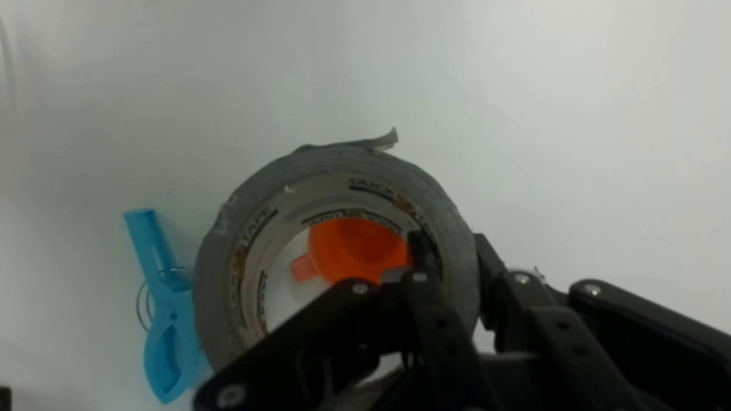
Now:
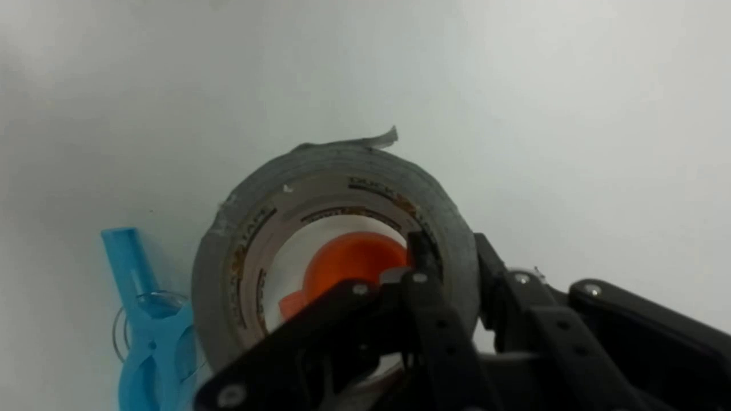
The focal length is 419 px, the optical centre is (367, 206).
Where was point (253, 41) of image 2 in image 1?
[260, 32]
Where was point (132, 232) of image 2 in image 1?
[151, 213]
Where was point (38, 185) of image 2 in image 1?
[62, 169]
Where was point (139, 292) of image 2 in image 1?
[159, 268]
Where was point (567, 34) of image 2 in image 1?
[559, 25]
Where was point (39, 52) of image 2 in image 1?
[57, 43]
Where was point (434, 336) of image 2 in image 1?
on the gripper
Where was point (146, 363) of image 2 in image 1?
[168, 332]
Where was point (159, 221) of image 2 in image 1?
[175, 202]
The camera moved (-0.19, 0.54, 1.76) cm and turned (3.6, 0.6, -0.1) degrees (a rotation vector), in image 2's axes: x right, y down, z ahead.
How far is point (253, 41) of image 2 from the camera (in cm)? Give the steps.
Same point in image 1: (260, 32)
Lens distortion: small
With the camera's turn undone = (260, 32) rotated by (-3.6, -0.6, 0.1) degrees = (258, 62)
Shift in y = 62 - 41 = 21 px
Pixels from centre = 62 - 206 = -144 px
Depth = (focal length * move down - pixels from centre * move ahead) / shift = (419 * 0.54 - (-144) * 1.76) / 21 = (226.26 - (-253.44)) / 21 = 479.7 / 21 = 22.8 cm
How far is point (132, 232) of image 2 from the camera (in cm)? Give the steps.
Same point in image 1: (151, 213)
Lens distortion: small
With the camera's turn undone = (151, 213) rotated by (-3.6, -0.6, 0.1) degrees = (145, 239)
Shift in x = 145 - 132 = 13 px
Pixels from centre = 145 - 367 = -222 px
Depth = (focal length * move right - pixels from centre * move ahead) / shift = (419 * (-0.19) - (-222) * 1.76) / 13 = (-79.61 - (-390.72)) / 13 = 311.11 / 13 = 23.9 cm
